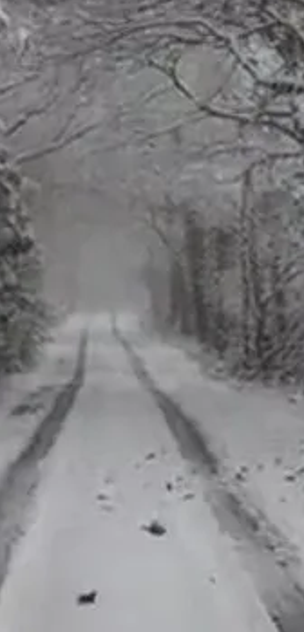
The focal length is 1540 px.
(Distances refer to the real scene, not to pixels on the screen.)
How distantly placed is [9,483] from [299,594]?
6.16 metres

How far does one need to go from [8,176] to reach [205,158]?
193 inches

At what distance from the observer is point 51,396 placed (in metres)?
28.3

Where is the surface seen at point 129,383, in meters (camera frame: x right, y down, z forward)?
(-0.46, 1.38, 31.44)

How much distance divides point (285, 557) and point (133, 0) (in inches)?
466

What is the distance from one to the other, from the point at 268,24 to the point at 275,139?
954cm

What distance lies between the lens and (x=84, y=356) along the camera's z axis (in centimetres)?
4395

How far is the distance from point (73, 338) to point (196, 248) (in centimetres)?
1058

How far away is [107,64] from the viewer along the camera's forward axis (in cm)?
2484

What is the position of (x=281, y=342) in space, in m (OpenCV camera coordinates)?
(2.97, 0.60, 35.51)

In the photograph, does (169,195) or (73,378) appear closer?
(73,378)

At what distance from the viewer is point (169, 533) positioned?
12.3m

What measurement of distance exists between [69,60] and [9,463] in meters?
8.08

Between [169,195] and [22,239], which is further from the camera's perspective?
[169,195]

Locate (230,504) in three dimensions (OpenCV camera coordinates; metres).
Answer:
(0.70, 1.69, 13.83)

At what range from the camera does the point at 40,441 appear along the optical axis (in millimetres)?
19926

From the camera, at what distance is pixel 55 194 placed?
48178 millimetres

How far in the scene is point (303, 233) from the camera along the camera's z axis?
37.0 m

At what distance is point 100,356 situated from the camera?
44.1m

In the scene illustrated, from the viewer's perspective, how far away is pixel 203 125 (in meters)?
40.6
